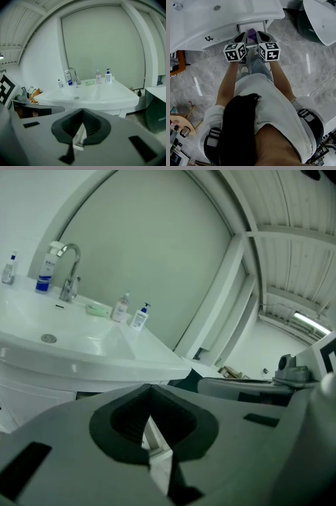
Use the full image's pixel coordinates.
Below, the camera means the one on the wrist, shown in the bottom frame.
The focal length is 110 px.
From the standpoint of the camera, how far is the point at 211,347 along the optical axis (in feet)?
7.136

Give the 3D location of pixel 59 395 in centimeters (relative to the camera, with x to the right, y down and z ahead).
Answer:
(-27.0, 15.6, 16.9)

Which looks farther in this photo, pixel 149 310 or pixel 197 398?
pixel 149 310

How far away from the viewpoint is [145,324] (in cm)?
102.7

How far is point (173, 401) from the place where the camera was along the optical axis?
0.234ft

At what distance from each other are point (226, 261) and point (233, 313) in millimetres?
1078

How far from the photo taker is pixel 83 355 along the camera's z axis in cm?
15.3

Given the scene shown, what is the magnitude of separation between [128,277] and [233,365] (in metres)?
4.168

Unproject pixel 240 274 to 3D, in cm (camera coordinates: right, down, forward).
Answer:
(144.0, -117.9, 170.0)

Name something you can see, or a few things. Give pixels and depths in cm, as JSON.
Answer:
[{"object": "tap", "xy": [68, 289], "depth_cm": 31.9}]

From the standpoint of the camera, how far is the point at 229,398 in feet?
0.315

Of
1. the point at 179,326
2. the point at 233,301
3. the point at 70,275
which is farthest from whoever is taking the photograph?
the point at 233,301

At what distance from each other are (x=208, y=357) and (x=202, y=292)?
4.515ft

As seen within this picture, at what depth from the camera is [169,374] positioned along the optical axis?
32.3 centimetres

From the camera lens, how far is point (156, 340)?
553mm

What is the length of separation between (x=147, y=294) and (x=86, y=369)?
0.850 meters

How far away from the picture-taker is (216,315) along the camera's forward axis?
1.385 m

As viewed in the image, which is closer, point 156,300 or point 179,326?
point 156,300
